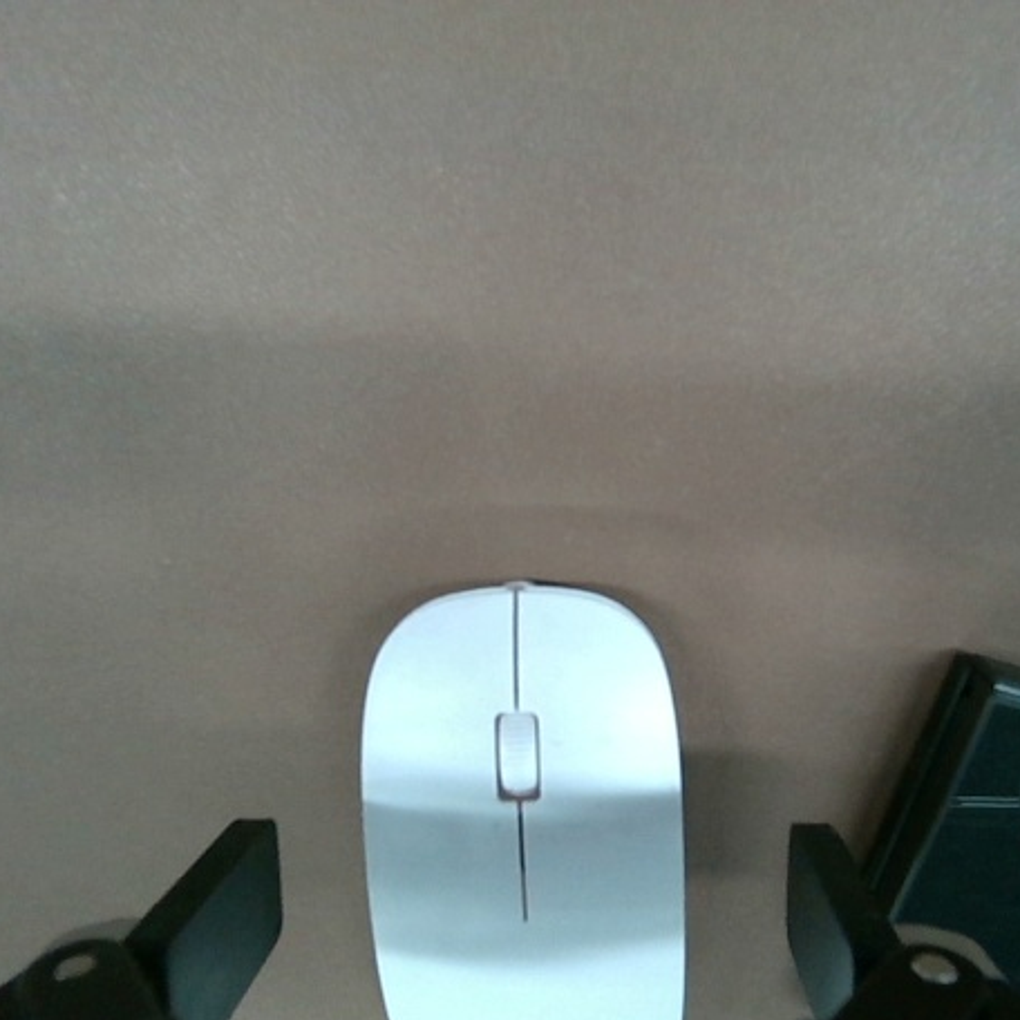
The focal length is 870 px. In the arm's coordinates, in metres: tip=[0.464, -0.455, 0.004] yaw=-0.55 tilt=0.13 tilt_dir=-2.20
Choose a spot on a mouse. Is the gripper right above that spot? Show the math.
Mouse: at (524, 830)
Where the gripper would land: (534, 874)
Offset right in the image ≈ -0.001 m
Offset up in the image ≈ 0.015 m
Image right, in the arm's axes = (cos(yaw), sin(yaw)) = (cos(-0.55), sin(-0.55)) = (0.853, -0.523)
Image up, in the arm's axes = (-sin(yaw), cos(yaw)) = (0.523, 0.853)
Move = offset right × image right + offset up × image up = -0.001 × (0.853, -0.523) + 0.015 × (0.523, 0.853) = (0.007, 0.013) m
New position = tip + move = (0.464, -0.455) + (0.007, 0.013) = (0.471, -0.442) m
Length of the move = √(0.007² + 0.013²) = 0.015 m
Lined up (within 0.02 m)? 0.015 < 0.02, so yes
